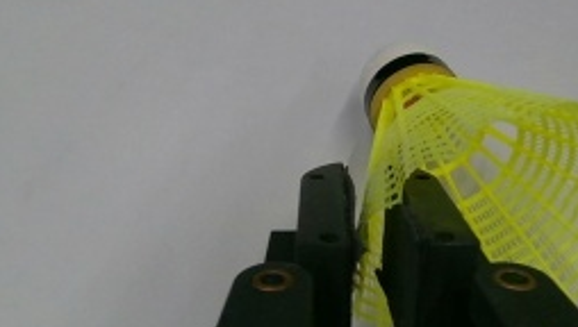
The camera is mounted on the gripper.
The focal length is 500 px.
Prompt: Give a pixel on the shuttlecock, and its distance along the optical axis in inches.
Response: (522, 180), 4.1 inches

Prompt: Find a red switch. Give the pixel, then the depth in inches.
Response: This image doesn't seem to have a red switch in it.

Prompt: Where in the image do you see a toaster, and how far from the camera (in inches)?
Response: I don't see the toaster anywhere in the frame.

